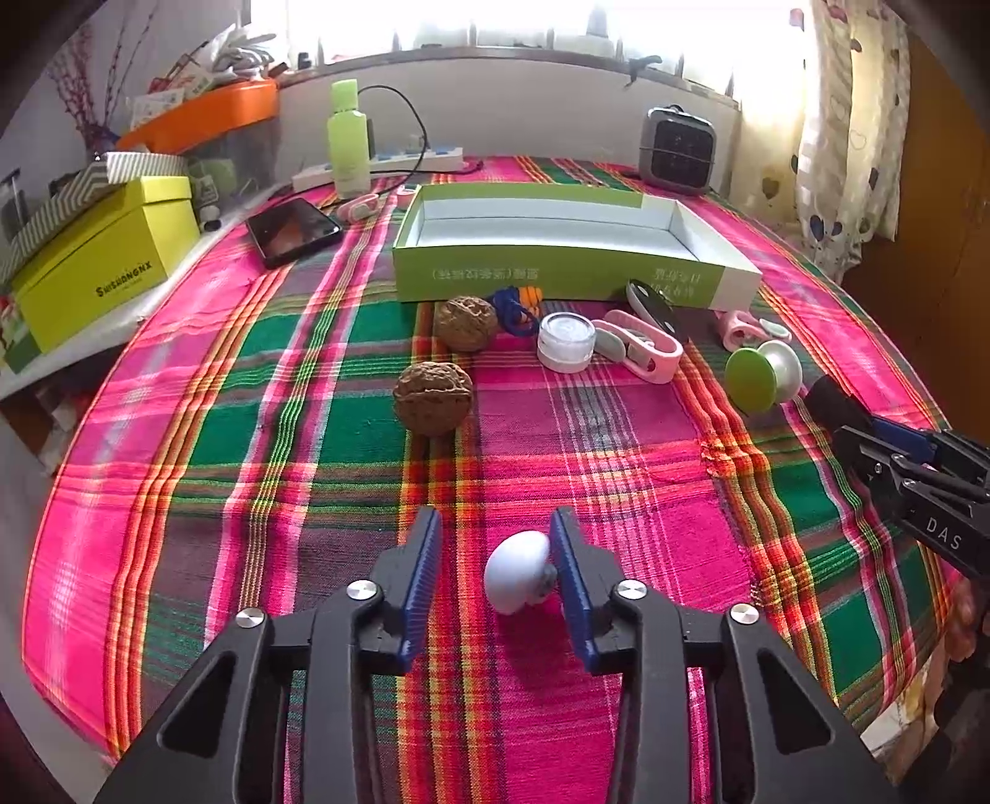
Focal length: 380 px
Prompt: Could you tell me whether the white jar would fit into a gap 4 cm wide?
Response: Yes.

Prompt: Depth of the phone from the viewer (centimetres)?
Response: Approx. 28.7 cm.

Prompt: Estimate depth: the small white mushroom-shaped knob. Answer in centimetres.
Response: Approx. 9.8 cm.

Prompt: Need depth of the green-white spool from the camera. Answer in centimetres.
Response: Approx. 14.9 cm.

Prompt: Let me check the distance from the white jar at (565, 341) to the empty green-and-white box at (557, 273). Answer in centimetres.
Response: Approx. 6.2 cm.

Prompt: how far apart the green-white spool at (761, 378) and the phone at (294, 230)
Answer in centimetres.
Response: Approx. 37.6 cm.

